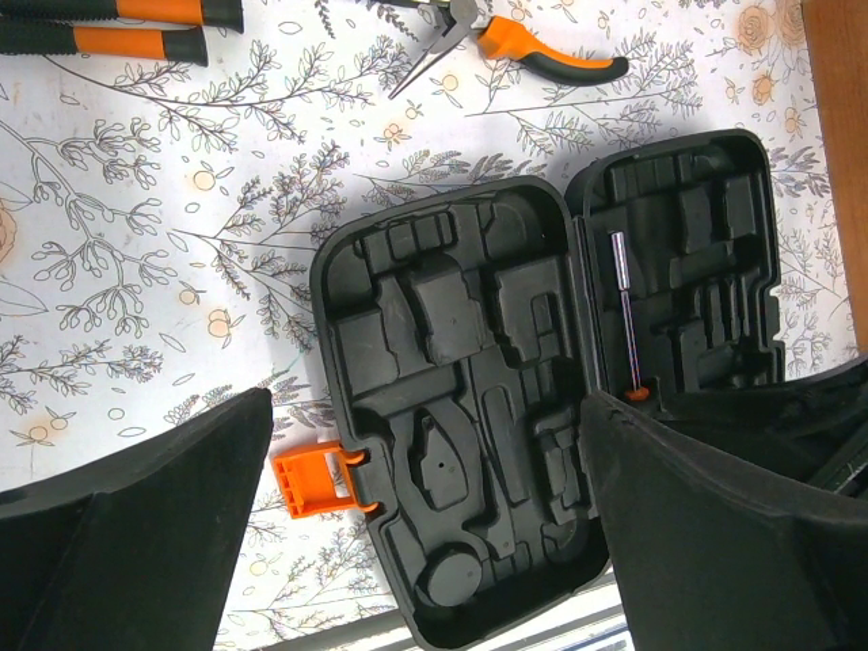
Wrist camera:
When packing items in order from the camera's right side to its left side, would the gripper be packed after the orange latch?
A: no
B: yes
A
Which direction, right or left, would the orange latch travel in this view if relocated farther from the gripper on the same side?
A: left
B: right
A
